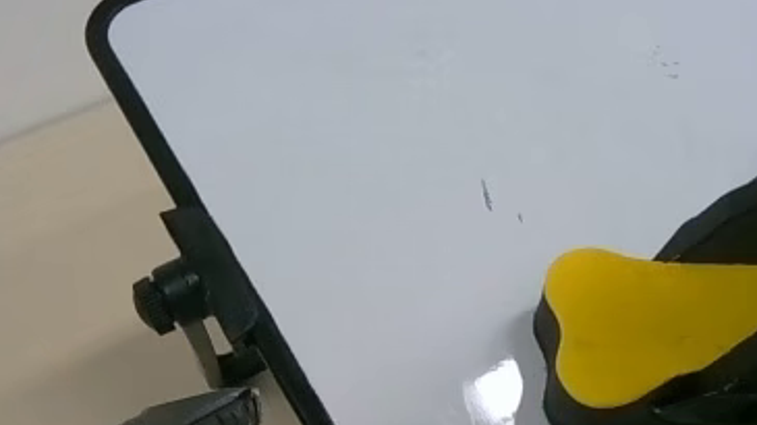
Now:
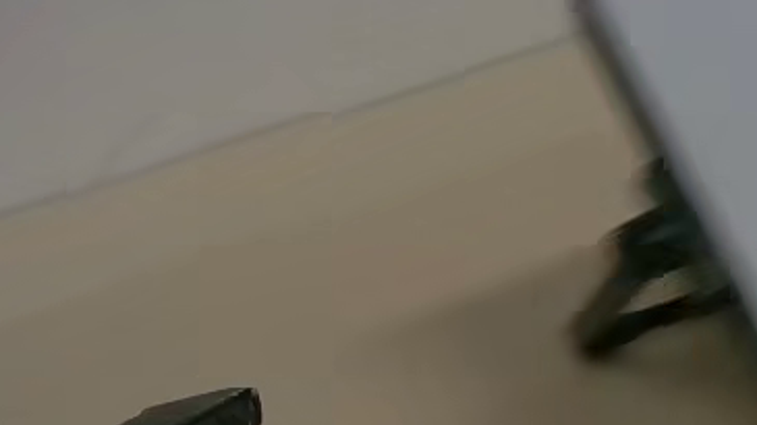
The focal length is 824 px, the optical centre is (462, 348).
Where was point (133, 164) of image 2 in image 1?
out of view
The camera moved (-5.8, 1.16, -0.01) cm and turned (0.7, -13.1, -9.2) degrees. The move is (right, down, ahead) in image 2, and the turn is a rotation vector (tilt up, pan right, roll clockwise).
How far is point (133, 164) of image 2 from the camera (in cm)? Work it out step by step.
In image 1: out of view, so can't triangulate
Depth: about 41.5 cm
